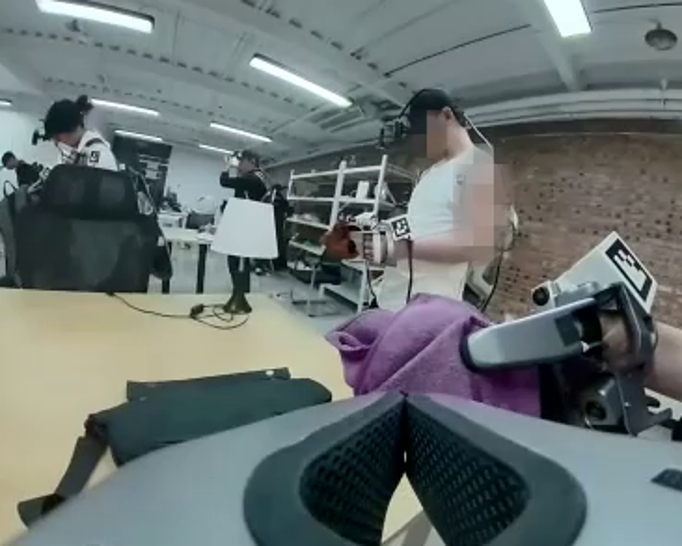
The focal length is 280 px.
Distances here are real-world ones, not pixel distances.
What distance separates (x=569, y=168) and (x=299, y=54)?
3.039 metres

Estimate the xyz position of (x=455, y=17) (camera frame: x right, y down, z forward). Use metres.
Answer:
(0.839, -2.117, 1.670)

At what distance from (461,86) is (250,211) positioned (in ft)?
10.396

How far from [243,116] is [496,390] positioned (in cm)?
630.6

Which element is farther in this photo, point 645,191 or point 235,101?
point 235,101

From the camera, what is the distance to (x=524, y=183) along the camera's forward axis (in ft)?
8.012

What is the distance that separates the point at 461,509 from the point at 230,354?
2.237ft

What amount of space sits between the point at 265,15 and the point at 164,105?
3871 millimetres

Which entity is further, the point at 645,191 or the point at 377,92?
the point at 377,92

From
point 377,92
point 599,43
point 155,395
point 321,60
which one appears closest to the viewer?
point 155,395

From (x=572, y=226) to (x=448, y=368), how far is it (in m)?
2.840

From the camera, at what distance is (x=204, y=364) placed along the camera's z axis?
23.77 inches

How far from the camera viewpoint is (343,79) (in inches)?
121.29

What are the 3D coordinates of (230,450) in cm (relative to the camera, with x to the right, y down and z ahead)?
(-3.4, 5.1, 7.5)

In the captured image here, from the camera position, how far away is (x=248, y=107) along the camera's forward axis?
15.324 ft

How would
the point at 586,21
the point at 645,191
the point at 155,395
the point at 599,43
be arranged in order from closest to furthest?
the point at 155,395, the point at 586,21, the point at 599,43, the point at 645,191

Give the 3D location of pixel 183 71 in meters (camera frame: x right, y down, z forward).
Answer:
(-2.431, -2.848, 3.440)

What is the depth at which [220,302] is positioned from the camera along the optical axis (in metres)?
1.005

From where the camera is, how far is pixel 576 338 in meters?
0.139

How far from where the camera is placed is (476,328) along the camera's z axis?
0.167m

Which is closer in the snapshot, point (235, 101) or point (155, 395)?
point (155, 395)

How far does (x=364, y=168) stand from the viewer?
3.695 metres

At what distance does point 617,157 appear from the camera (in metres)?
1.649
